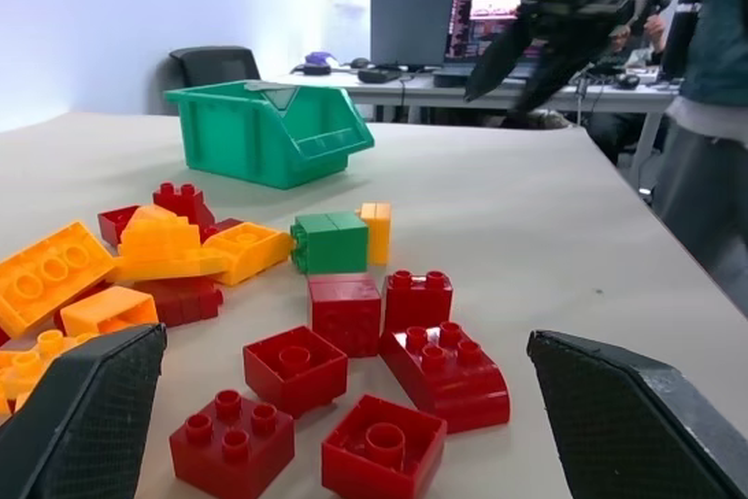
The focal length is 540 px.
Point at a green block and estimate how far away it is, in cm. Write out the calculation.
Pixel: (332, 240)
Opposite edges: (297, 244), (368, 241)
Size in the image = √((368 - 297)² + (244 - 241)²) = 71 px
Physical size ≈ 4.2 cm
Depth = focal length · physical size / size in the image = 540 · 4.2 / 71 = 31.9 cm
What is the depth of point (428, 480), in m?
0.170
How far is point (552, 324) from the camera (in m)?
0.274
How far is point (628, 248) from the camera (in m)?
0.358
